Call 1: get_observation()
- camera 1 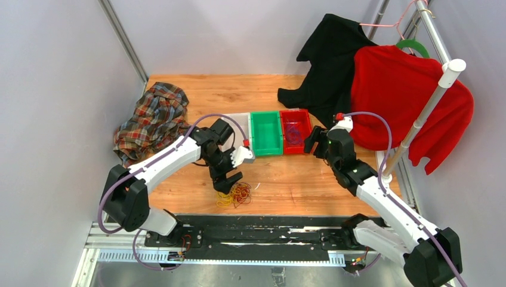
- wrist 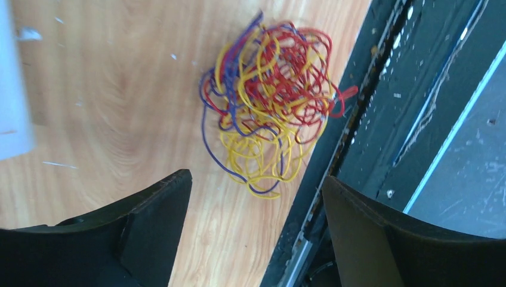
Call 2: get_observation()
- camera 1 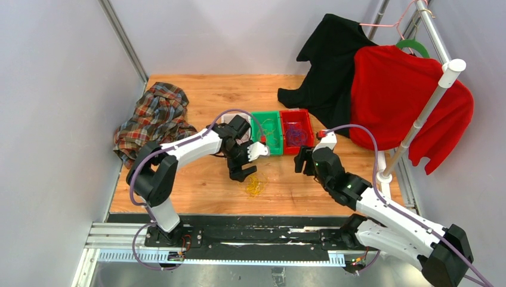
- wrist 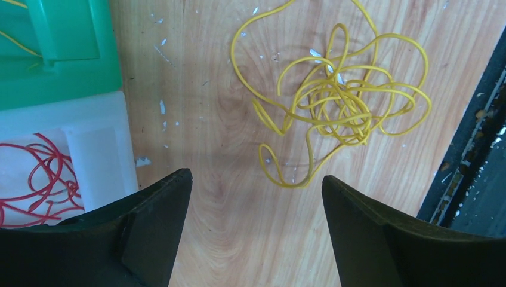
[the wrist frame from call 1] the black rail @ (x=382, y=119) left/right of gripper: right
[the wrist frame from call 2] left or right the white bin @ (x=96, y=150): left
